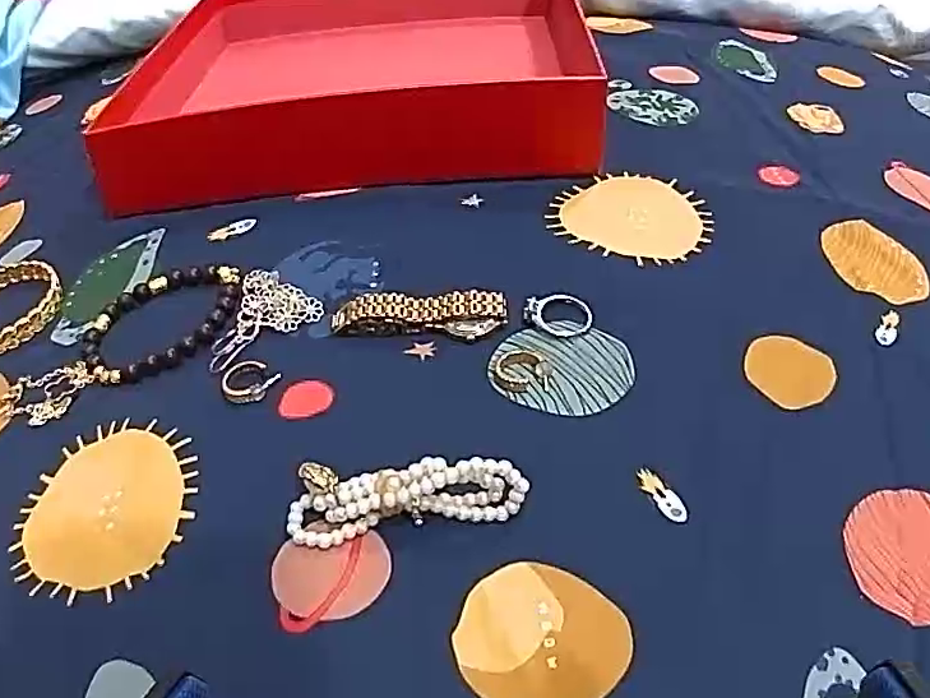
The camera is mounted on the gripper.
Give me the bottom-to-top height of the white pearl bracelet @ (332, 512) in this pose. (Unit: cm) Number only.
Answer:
1.6
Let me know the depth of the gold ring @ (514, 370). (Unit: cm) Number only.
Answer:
26.9
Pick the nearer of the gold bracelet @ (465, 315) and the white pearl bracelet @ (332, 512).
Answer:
white pearl bracelet
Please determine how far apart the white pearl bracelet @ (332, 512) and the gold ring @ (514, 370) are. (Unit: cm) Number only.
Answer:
8.3
